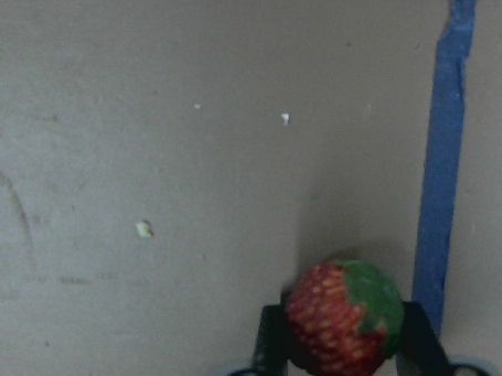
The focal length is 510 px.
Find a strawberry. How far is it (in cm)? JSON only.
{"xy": [343, 308], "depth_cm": 13.9}
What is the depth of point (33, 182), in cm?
15.5
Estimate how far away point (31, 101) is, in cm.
15.2
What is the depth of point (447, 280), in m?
0.160
